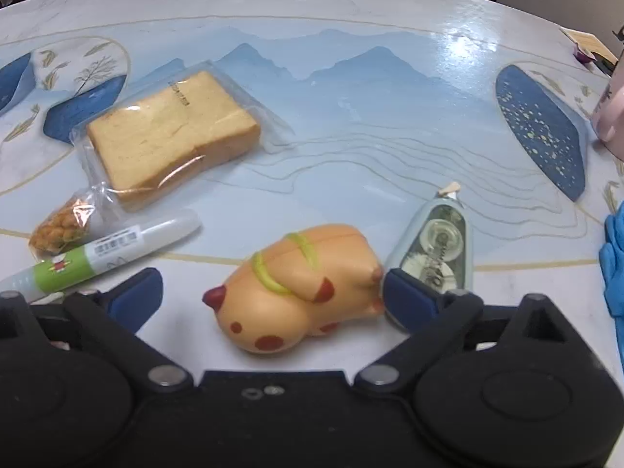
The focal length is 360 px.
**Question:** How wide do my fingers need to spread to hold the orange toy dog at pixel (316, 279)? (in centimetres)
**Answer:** Maybe 4.4 centimetres.

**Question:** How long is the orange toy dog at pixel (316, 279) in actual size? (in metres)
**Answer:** 0.072 metres, roughly.

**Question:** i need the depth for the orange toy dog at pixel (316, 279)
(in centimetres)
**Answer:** I'd estimate 13.9 centimetres.

